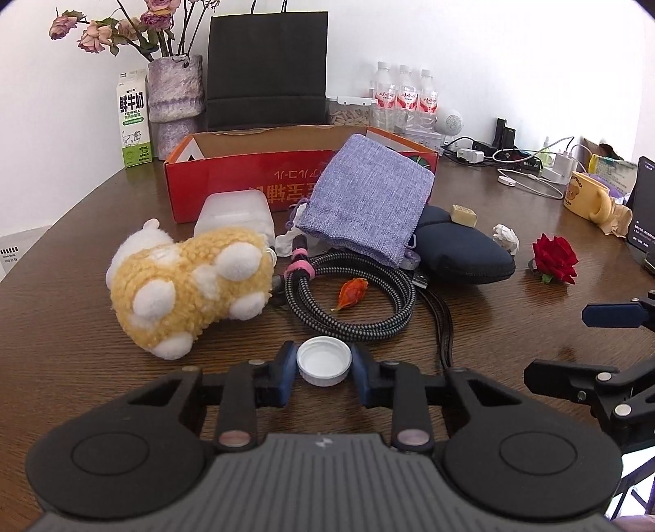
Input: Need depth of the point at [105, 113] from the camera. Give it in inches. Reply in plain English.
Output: The point at [105, 113] sits about 22.6 in away.
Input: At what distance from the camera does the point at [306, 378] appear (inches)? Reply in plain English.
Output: 5.9 in.
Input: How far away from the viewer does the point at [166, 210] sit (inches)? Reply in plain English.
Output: 14.0 in.
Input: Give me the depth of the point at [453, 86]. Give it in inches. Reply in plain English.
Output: It's roughly 27.5 in from the lens.
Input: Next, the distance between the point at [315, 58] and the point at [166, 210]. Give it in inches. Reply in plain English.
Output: I get 17.8 in.
